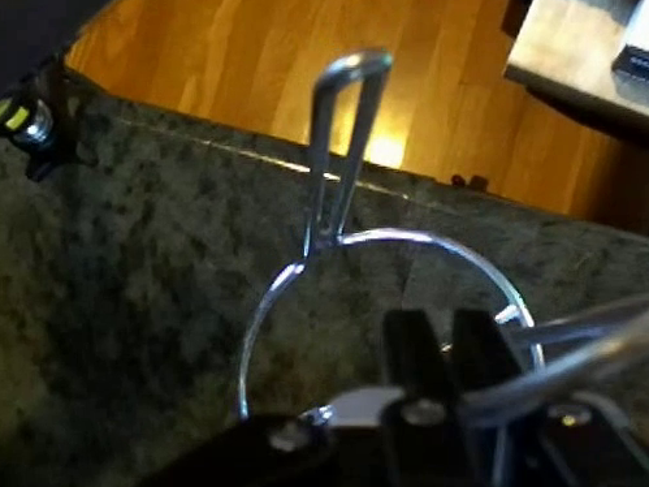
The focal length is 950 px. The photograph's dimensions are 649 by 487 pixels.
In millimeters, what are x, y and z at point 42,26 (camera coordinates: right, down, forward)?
(-90, -69, 301)

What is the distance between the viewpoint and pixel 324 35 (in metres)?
1.485

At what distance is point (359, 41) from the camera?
148.0 centimetres

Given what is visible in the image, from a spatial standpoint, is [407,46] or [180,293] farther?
[407,46]

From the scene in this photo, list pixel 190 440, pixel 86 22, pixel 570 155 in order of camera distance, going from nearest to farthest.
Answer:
pixel 86 22
pixel 190 440
pixel 570 155

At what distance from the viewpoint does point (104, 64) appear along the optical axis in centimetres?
150.0

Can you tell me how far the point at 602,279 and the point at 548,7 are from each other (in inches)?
7.82

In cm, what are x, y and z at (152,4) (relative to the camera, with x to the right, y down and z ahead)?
(-27.3, -37.7, 150.8)

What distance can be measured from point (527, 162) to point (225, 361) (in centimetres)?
101.6

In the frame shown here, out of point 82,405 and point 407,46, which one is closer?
point 82,405

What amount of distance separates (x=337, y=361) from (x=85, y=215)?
6.28 inches

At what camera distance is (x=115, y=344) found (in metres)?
0.508

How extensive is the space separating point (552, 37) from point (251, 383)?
290 millimetres

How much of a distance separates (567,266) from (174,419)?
0.723 ft

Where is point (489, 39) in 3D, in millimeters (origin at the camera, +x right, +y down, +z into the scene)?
(246, -306, 1469)

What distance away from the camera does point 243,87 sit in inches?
58.34

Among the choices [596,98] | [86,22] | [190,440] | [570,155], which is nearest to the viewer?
[86,22]

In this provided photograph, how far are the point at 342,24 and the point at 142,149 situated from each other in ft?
3.319

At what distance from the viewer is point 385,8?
148.5 cm

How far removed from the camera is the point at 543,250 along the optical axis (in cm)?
50.5

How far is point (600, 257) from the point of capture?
503mm

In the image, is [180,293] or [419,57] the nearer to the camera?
[180,293]

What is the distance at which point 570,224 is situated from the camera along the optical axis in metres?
0.508
